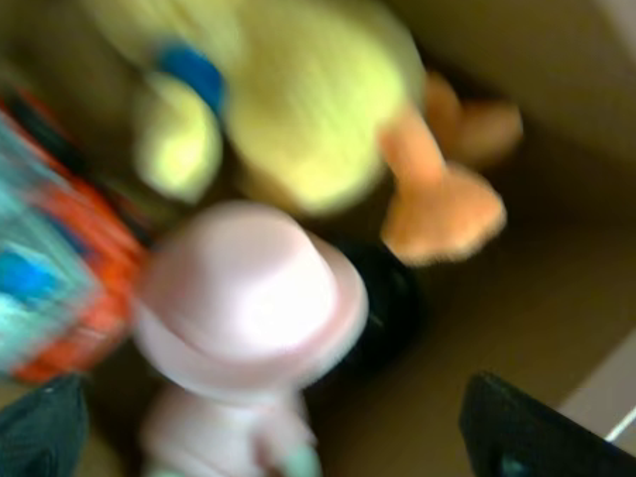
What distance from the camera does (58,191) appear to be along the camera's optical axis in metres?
0.11

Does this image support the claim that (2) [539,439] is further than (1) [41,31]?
No

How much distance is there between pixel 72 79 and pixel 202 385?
118 mm

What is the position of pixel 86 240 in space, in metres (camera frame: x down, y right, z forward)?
(0.001, -0.059, 0.113)

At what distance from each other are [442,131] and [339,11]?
5.3cm

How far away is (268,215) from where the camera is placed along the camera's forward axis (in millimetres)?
134

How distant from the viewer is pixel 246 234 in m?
0.13

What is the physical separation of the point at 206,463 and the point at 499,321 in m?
0.11

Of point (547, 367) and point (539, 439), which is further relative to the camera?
point (547, 367)

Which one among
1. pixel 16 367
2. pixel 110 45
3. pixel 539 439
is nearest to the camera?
pixel 539 439

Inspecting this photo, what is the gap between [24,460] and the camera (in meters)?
0.07

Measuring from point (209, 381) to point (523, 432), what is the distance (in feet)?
0.27

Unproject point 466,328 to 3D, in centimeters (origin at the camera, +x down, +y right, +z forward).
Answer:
(3.3, 5.4, 17.3)

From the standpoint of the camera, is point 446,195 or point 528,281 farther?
point 528,281

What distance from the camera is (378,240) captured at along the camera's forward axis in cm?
18.6

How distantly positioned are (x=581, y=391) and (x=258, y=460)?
0.09m

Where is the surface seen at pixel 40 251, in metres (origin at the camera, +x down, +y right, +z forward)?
(0.003, -0.066, 0.103)

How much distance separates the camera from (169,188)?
5.35 inches

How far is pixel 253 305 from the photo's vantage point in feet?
0.40

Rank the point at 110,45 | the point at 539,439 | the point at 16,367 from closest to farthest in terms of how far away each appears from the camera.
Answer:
the point at 539,439, the point at 16,367, the point at 110,45

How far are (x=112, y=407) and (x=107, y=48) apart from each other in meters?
0.13

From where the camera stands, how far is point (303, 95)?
0.438ft

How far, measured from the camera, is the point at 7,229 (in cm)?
10.1
